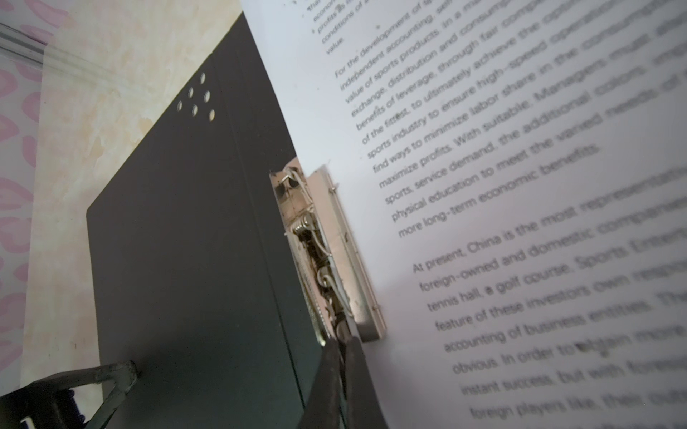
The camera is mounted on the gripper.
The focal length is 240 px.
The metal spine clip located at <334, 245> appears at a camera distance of 10 cm.
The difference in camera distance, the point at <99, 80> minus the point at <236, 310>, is 13 cm.
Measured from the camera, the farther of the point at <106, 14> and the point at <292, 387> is the point at <106, 14>.
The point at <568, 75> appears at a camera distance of 7 cm.
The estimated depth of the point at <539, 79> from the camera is 8 cm.
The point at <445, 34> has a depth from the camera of 9 cm.
